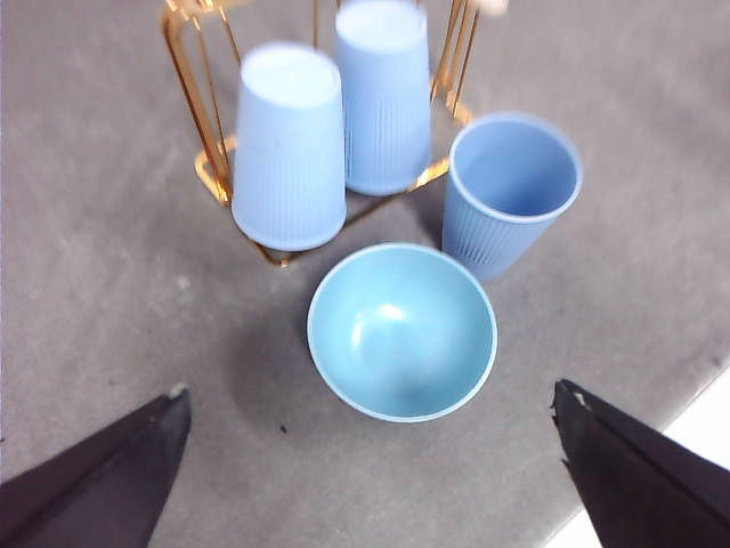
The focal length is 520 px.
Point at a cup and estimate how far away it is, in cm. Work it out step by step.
Pixel: (516, 171)
Edges: (443, 241), (556, 128)
Span in the image = sqrt((556 - 443)^2 + (241 - 128)^2) = 160 px
Physical span ≈ 11.1 cm
Depth = focal length * physical span / span in the image = 520 * 11.1 / 160 = 36.1 cm
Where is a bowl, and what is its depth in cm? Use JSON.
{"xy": [402, 325], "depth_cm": 38.1}
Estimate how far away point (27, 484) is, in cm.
8.1
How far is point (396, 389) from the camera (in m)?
0.36
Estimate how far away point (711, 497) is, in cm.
7.4
